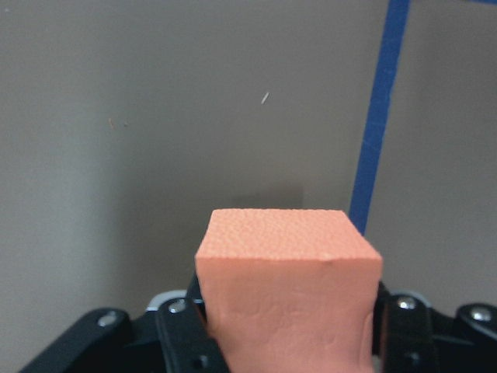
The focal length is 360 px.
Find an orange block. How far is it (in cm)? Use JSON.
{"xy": [289, 277], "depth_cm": 12.1}
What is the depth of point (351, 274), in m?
0.121
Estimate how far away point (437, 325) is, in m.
0.101
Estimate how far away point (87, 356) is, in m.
0.089
